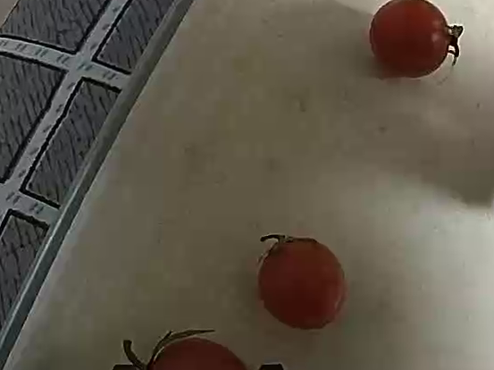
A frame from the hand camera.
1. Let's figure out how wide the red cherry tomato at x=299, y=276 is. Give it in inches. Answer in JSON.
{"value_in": 0.8}
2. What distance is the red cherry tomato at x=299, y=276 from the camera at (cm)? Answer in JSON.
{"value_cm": 11.7}
